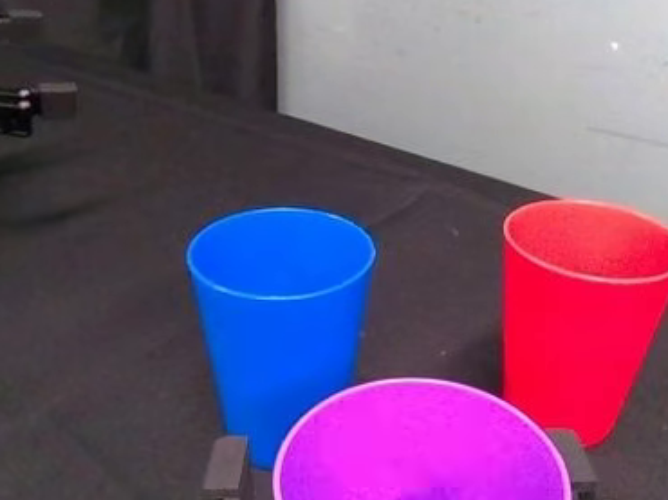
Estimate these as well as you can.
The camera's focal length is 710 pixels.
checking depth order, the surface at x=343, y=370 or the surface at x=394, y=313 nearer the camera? the surface at x=343, y=370
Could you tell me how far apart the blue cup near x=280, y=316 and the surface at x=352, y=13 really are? 0.738 m
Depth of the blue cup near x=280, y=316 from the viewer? 0.219 m
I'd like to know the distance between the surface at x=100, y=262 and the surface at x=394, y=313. 0.166 m
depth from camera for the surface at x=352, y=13 0.885 m
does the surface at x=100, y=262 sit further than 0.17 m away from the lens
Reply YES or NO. YES
